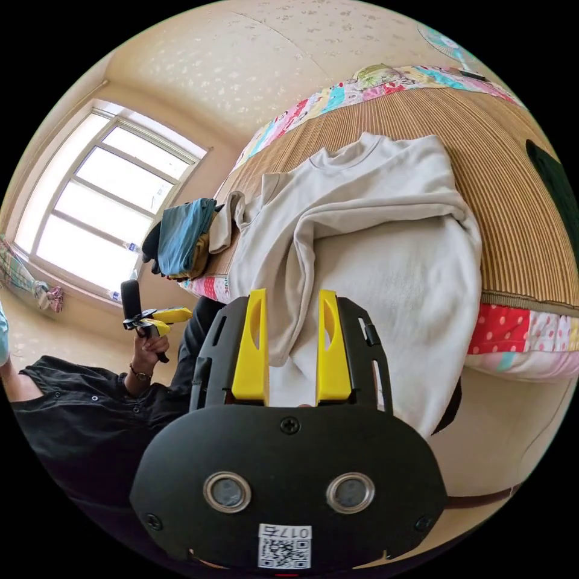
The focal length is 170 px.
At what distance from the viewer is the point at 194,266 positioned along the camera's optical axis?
55.1 centimetres

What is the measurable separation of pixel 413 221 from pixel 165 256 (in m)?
0.781

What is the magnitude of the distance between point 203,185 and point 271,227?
1621 mm

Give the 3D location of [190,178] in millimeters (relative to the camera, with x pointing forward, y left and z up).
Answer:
(1272, 979, 1165)

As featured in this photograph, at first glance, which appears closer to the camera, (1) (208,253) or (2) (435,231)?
(2) (435,231)

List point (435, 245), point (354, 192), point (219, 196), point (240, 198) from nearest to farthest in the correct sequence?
1. point (435, 245)
2. point (354, 192)
3. point (240, 198)
4. point (219, 196)

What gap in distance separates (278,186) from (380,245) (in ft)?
1.137

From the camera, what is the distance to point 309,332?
0.732 ft

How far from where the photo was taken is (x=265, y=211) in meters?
0.392

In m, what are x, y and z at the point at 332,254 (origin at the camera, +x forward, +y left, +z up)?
(0.232, -0.062, 0.060)

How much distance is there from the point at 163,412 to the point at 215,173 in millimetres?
2006

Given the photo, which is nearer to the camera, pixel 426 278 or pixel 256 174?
pixel 426 278

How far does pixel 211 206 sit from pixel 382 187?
1.955 feet

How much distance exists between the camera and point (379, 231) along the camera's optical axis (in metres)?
0.192

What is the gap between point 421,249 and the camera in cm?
15.1

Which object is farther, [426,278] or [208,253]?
[208,253]

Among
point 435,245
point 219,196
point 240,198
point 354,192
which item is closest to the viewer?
point 435,245

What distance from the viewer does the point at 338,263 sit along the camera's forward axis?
0.222 metres

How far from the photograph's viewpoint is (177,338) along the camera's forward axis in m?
1.546

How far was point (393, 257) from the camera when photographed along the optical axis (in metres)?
0.174

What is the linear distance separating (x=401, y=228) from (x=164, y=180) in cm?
212.3

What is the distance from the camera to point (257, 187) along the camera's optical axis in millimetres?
568

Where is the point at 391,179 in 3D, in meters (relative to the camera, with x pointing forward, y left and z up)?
(0.195, -0.156, 0.179)
